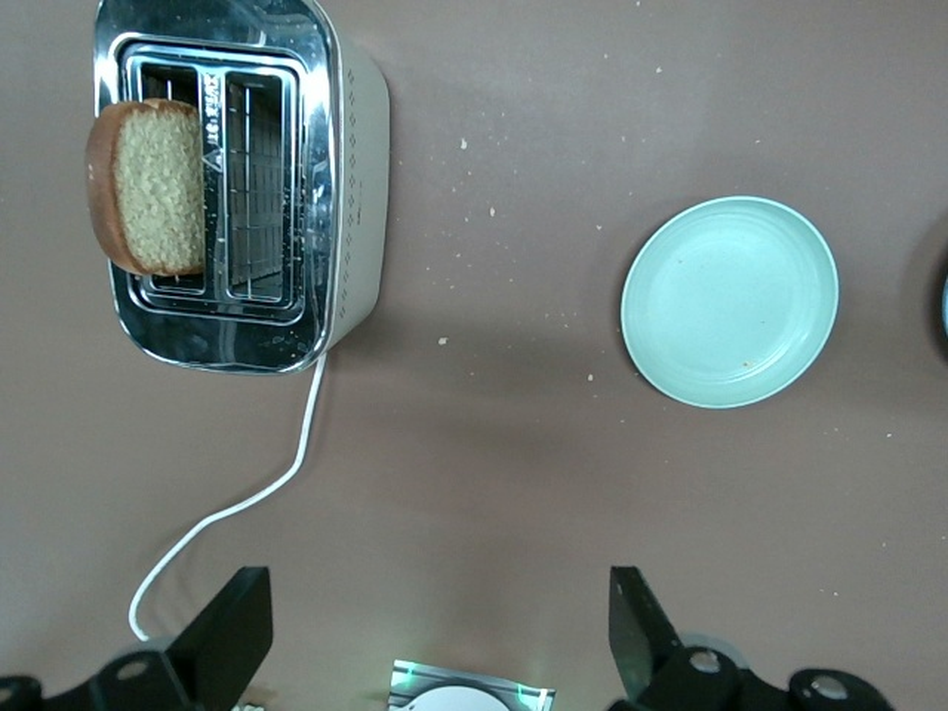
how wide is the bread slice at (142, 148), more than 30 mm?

yes

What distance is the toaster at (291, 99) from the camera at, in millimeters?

I'd say 346 mm.

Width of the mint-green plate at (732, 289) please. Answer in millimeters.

About 200 mm, judging by the image.

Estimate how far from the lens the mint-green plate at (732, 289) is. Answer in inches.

The depth is 21.4 in.

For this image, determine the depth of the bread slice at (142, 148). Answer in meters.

Roughly 0.332 m.

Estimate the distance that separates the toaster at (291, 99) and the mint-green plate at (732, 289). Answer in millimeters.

Just about 415 mm.

